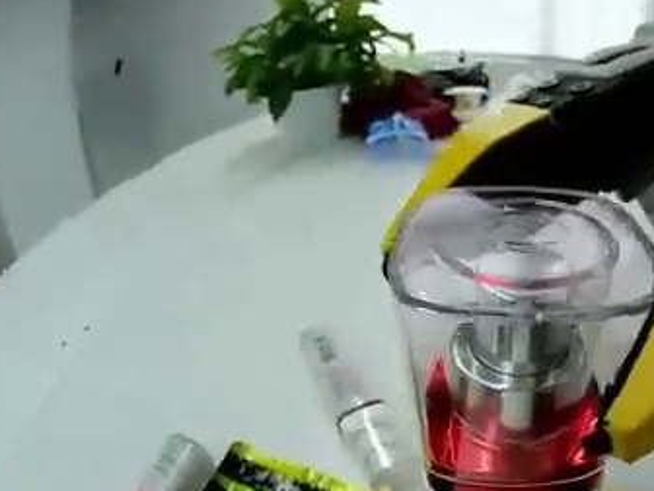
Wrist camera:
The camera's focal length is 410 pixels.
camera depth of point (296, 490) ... 7.6 in
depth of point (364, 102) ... 34.1 in
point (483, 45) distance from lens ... 70.9 in
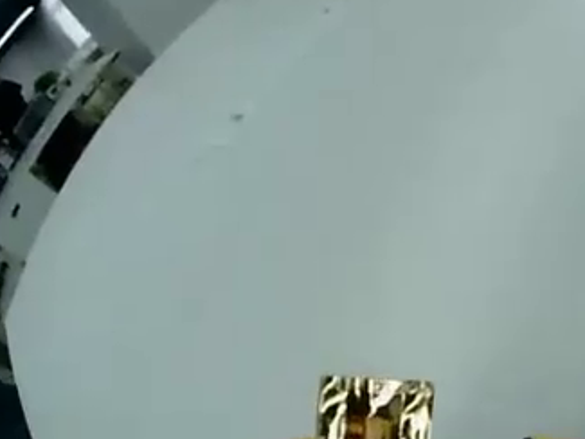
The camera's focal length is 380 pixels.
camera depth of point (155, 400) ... 10.3 in
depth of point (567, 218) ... 6.5 in
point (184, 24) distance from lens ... 90.2 in
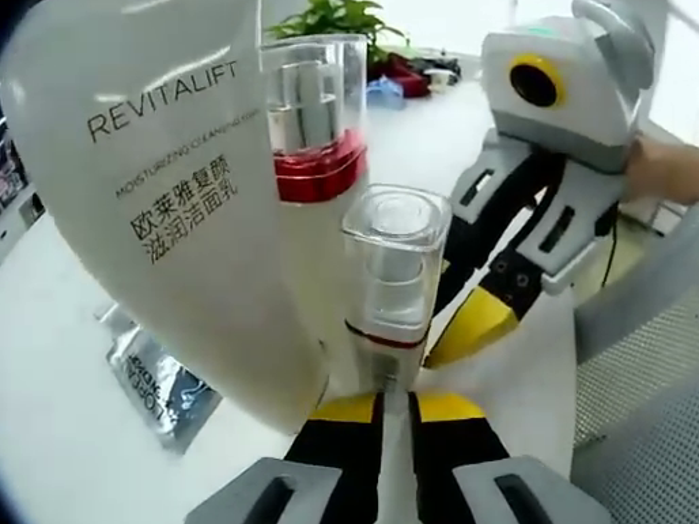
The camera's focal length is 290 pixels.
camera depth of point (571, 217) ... 3.9 in
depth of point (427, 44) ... 61.1 in
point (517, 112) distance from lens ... 4.2 in
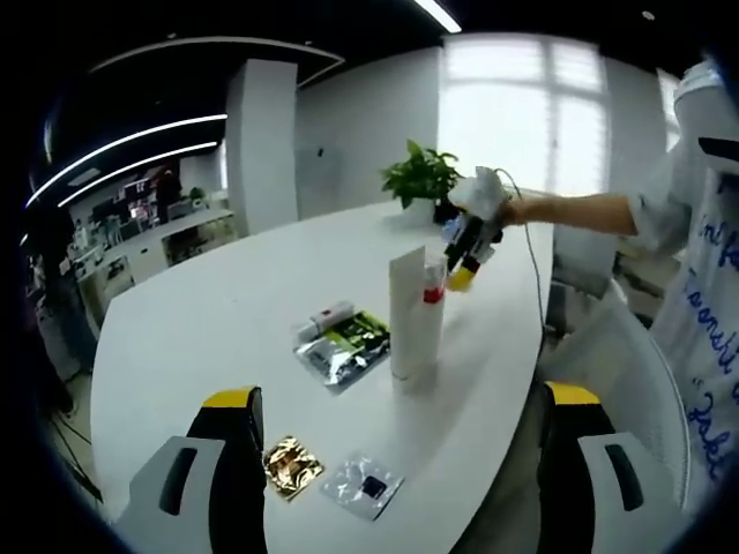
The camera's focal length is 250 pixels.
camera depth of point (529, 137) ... 64.6 in
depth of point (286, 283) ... 22.5 in
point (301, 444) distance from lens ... 8.8 in
